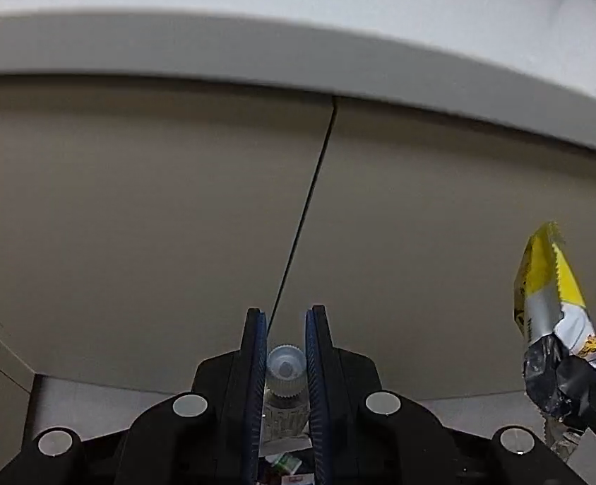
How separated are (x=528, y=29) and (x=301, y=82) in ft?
0.590

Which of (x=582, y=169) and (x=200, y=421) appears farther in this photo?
(x=582, y=169)

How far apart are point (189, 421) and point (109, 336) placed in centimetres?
53.7

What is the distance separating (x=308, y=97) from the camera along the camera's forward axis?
0.244m

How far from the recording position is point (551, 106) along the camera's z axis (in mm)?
222

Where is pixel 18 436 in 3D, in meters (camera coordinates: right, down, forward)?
(-0.518, 0.372, 0.632)

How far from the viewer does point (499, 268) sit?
409mm

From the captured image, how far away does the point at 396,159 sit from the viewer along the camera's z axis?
28.6 centimetres

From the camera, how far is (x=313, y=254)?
37.9 centimetres

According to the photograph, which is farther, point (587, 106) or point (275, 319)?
point (275, 319)

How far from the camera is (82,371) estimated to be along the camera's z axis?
0.692 meters

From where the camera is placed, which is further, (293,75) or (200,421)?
(293,75)

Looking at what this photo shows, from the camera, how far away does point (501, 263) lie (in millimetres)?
401

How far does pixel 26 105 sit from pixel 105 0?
4.06 inches

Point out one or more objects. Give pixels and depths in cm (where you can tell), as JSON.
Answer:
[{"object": "bag", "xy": [549, 300], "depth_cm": 14.9}, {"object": "white cap", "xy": [287, 363]}]

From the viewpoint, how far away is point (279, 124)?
0.261 m

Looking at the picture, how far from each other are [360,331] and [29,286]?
0.400 meters

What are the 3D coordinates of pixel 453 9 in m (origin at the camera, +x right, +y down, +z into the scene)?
(0.100, -0.145, 0.234)
